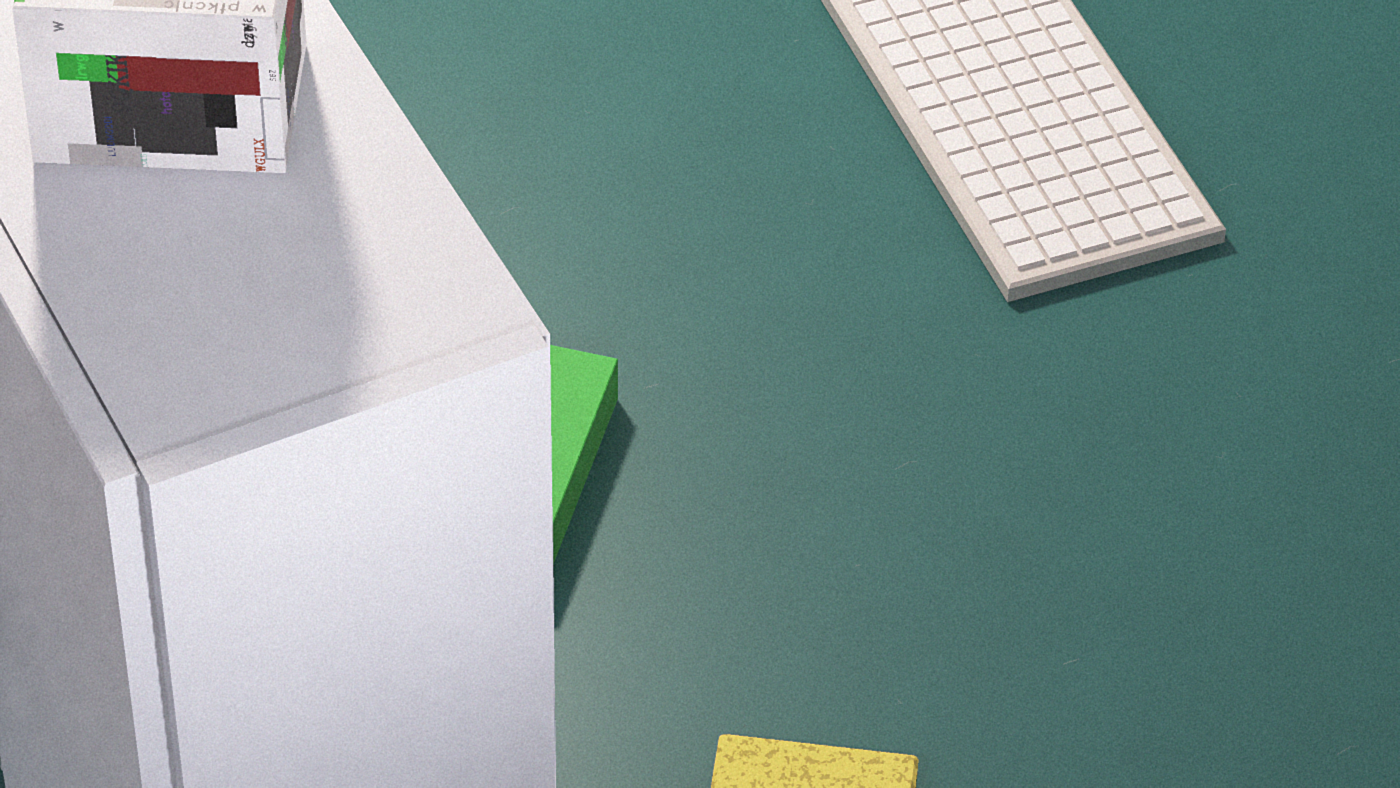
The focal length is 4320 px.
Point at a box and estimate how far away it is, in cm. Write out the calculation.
Pixel: (161, 81)
Opposite edges: (23, 86), (299, 86)
Span in the image = 299 - 23 = 276 px
Actual span ~ 10.6 cm
Distance from the camera = focal length * actual span / span in the image = 4320 * 10.6 / 276 = 165.9 cm
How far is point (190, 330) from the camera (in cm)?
160.7
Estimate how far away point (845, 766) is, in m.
2.068
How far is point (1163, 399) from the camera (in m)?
2.281
